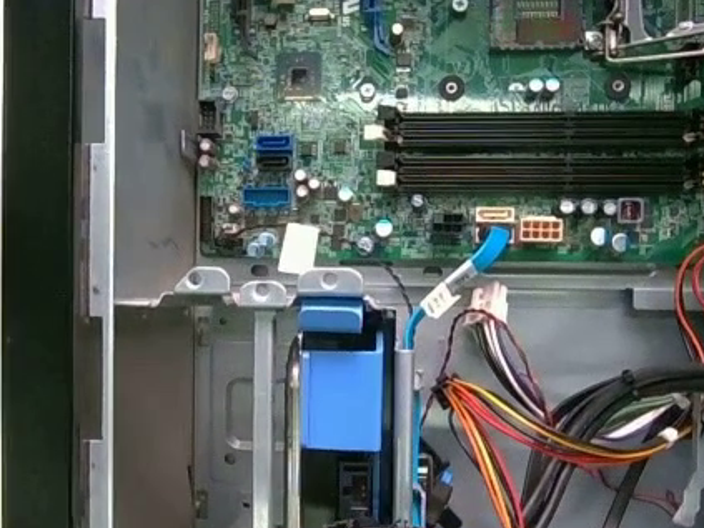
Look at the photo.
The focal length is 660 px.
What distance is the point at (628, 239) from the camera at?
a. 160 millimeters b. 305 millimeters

b.

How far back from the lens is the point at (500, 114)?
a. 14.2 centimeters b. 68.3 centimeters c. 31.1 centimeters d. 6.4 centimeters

c.

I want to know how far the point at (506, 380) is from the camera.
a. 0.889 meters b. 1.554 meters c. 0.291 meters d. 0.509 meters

c.

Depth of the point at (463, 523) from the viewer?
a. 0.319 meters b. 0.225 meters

a.

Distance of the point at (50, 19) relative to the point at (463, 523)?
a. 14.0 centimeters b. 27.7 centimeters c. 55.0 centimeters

b.

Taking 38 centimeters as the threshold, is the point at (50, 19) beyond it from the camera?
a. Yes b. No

b.

